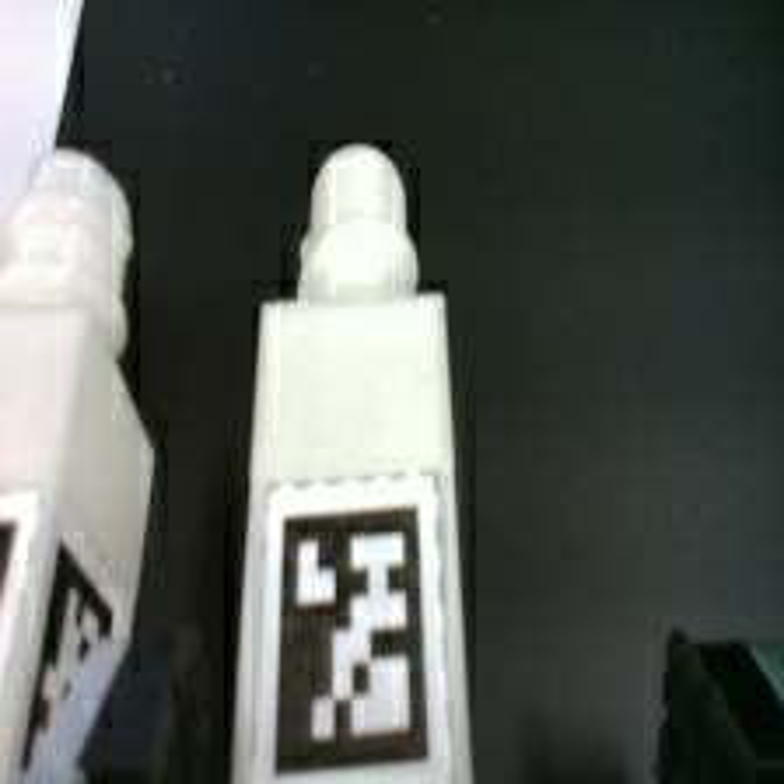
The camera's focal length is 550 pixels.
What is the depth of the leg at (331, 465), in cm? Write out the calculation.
Physical size ≈ 3.0 cm
Edge pixels: (250, 465), (453, 465)
Apparent size = 453 − 250 = 203 px
Depth = focal length × physical size ÷ apparent size = 550 × 3.0 ÷ 203 = 8.1 cm
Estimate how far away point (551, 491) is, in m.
0.116
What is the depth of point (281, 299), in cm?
12.9
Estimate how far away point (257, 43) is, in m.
0.156
